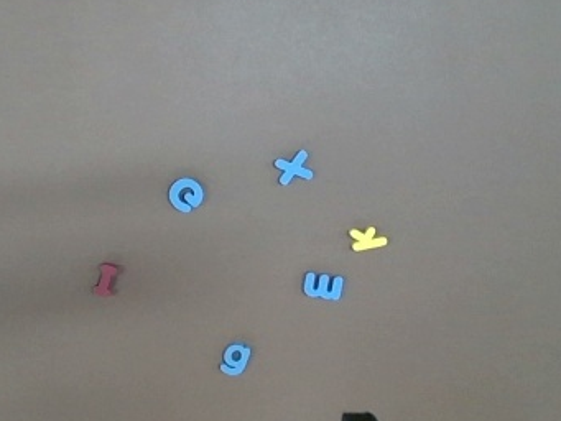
Question: Estimate the true distance between point <379, 247> and point <13, 15>. A rough figure will do.
Answer: 41 cm.

Question: Estimate the true distance between point <168, 357> and point <403, 321>. A rough figure will do.
Answer: 24 cm.

Question: Estimate the true distance between point <222, 15> and point <12, 360>. A rough figure will do.
Answer: 40 cm.

Question: How far is point <379, 247> from me, looking through this camera? A rough figure will do.
Answer: 64 cm.

Question: the depth at point <403, 321>? A rough figure will do.
Answer: 66 cm.

